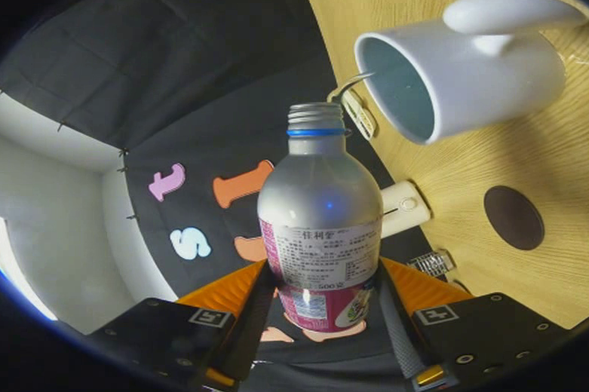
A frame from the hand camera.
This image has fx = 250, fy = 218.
**Question:** What gripper opening do I need for the bottle near (321,202)?
(a) 12.0 centimeters (b) 5.6 centimeters
**Answer:** (b) 5.6 centimeters

**Question:** How far back from the lens is the bottle near (321,202)?
(a) 9.8 centimeters (b) 17.3 centimeters (c) 30.5 centimeters
**Answer:** (a) 9.8 centimeters

